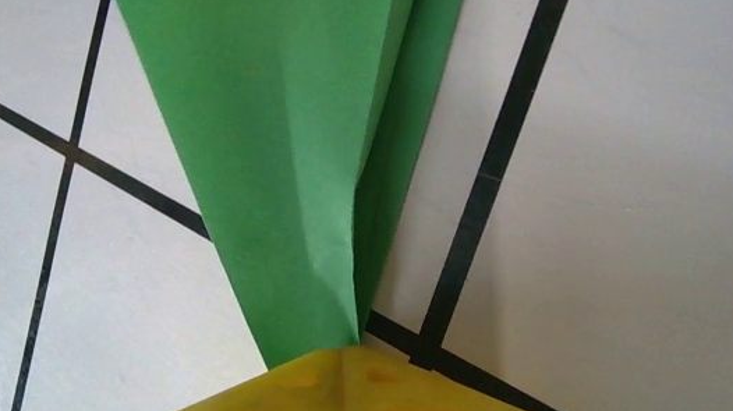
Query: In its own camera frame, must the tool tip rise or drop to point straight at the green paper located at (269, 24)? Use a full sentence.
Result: To aim directly at the green paper located at (269, 24), the end effector must shift, in its own camera frame, up.
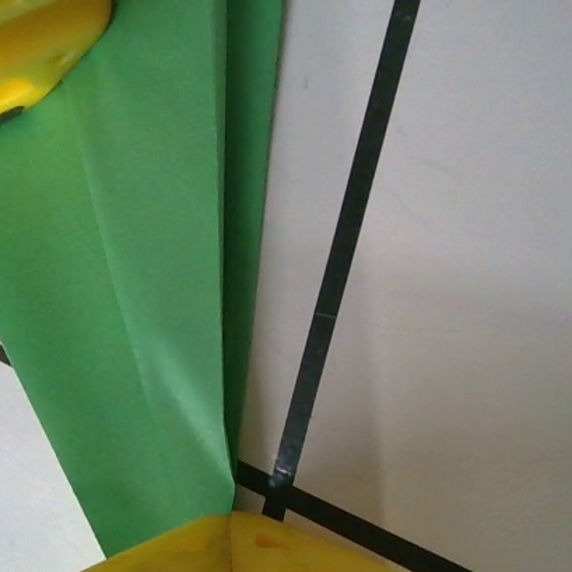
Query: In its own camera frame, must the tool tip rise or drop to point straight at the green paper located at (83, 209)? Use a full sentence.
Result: To aim directly at the green paper located at (83, 209), the end effector must shift, in its own camera frame, up.
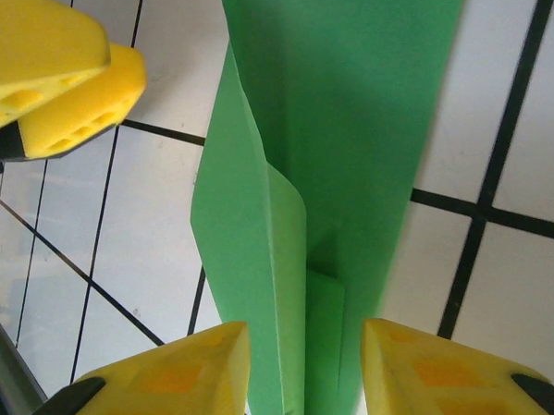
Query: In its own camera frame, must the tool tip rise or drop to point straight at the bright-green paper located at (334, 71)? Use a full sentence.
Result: To aim directly at the bright-green paper located at (334, 71), the end effector must shift, in its own camera frame, up.
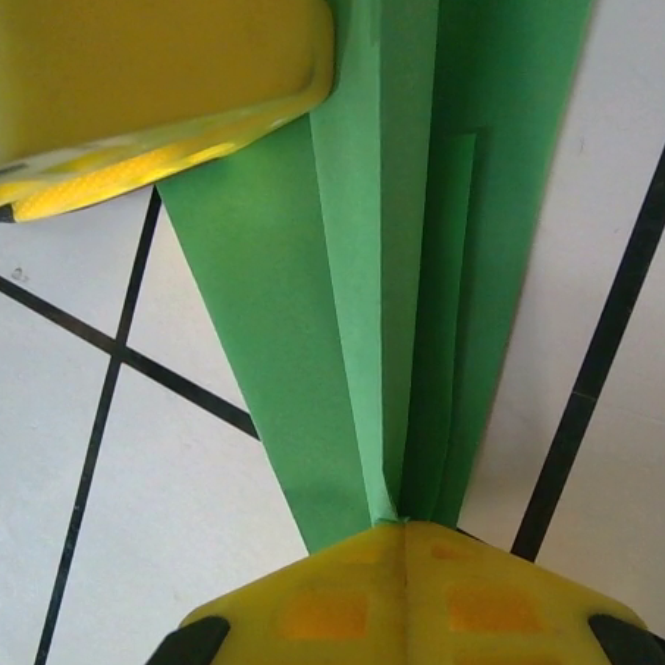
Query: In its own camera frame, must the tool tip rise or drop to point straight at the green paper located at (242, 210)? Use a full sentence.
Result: To aim directly at the green paper located at (242, 210), the end effector must shift, in its own camera frame, up.
